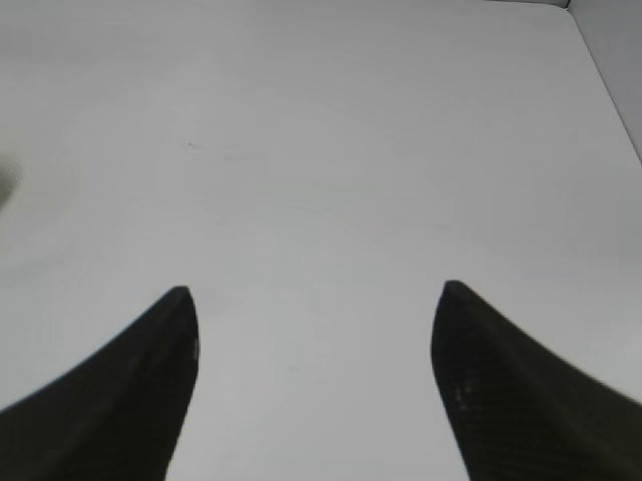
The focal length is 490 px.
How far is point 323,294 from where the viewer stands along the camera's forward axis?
1.172ft

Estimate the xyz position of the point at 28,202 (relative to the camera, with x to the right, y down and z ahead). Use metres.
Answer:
(-0.239, -0.016, 0.402)

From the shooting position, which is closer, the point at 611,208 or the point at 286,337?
the point at 286,337

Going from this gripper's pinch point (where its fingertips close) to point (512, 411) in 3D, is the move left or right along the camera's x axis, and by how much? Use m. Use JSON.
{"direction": "right", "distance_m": 0.033}

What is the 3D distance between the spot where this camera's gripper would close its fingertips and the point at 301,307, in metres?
0.233

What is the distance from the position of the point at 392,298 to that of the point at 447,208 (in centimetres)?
9.9

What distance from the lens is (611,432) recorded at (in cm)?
6.4

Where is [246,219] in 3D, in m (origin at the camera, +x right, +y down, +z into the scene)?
(-0.062, -0.002, 0.396)

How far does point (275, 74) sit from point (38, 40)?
0.867ft

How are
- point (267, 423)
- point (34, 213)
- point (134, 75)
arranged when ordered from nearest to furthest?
point (267, 423)
point (34, 213)
point (134, 75)

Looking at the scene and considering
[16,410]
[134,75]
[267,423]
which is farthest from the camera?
[134,75]

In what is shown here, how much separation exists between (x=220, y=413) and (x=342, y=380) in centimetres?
7.9

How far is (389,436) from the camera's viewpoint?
300 millimetres

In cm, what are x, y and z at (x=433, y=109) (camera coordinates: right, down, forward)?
(10.9, -11.1, 48.4)

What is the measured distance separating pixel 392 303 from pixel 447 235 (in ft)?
0.254

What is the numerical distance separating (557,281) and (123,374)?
1.168 feet

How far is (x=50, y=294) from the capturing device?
35.3 centimetres

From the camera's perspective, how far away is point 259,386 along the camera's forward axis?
31.7cm

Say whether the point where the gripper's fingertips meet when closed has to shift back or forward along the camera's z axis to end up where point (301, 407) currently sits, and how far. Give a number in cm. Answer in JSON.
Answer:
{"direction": "forward", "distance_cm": 18.8}

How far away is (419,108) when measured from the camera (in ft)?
1.591

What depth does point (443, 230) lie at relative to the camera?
15.53 inches

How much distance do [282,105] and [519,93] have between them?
240 mm

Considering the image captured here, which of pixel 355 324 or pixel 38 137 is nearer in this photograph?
pixel 355 324

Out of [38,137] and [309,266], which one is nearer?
[309,266]

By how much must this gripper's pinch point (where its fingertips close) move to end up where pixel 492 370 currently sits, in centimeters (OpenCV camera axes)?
(3.2, 0.2, -3.1)

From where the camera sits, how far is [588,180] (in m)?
0.431

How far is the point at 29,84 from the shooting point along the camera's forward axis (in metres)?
0.494
